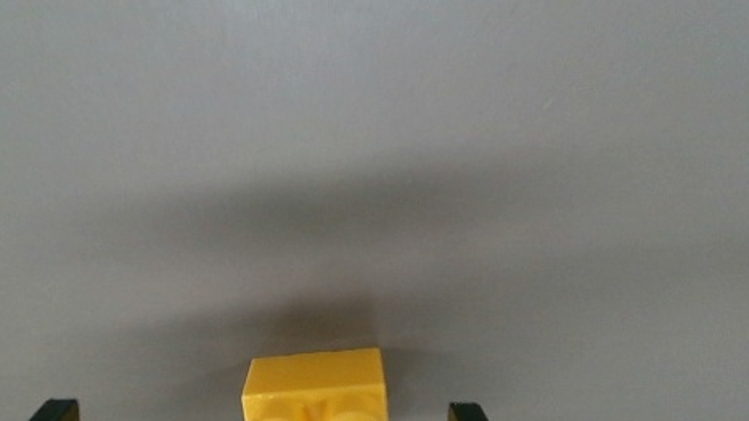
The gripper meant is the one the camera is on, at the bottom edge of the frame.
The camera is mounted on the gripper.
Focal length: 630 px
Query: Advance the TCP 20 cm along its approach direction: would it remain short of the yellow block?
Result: No.
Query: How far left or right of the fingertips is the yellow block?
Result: Right: 1.2 cm.
